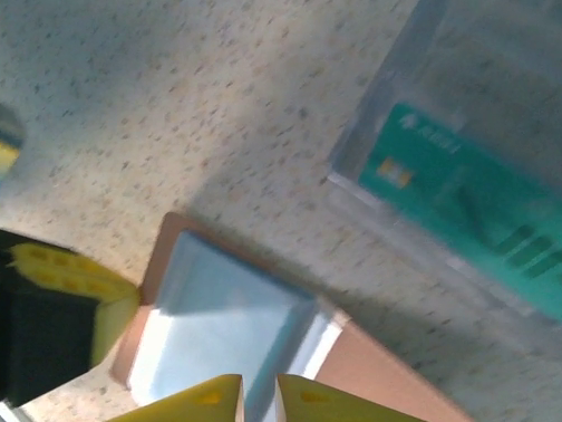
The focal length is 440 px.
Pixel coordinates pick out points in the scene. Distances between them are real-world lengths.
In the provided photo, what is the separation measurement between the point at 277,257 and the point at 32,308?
0.334ft

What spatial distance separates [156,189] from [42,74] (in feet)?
0.314

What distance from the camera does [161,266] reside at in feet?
0.701

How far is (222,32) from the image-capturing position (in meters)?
0.196

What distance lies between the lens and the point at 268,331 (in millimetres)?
184

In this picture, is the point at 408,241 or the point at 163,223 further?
the point at 163,223

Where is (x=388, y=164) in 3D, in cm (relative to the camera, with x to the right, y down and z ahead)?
(3.5, -1.5, 14.6)

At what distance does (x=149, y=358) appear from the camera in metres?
0.214

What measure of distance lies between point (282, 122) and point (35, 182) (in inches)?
6.09

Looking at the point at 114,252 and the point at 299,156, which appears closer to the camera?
the point at 299,156

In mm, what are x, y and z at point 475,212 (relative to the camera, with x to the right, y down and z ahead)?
(59, 1, 137)

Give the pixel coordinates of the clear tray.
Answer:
(401, 96)

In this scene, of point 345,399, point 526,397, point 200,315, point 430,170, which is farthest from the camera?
point 200,315

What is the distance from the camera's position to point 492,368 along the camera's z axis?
0.171 meters

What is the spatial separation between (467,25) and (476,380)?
0.134m

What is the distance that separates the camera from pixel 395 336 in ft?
0.598

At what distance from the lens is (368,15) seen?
0.174 metres

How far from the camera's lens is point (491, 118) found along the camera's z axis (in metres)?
0.163
